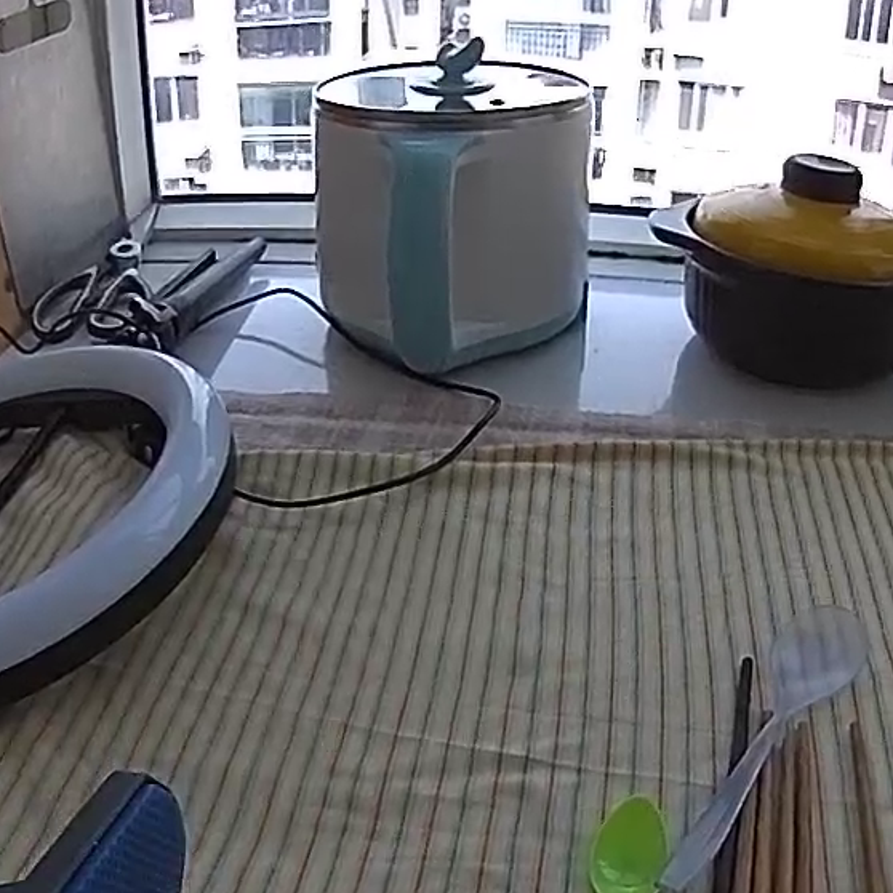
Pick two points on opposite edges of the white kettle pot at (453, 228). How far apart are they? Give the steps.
Physical size ≈ 16.0 cm
Opposite edges: (314, 205), (589, 205)
Apparent size = 589 − 314 = 275 px
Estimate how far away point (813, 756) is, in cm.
33.7
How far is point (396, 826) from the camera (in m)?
0.30
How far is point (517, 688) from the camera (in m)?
0.36
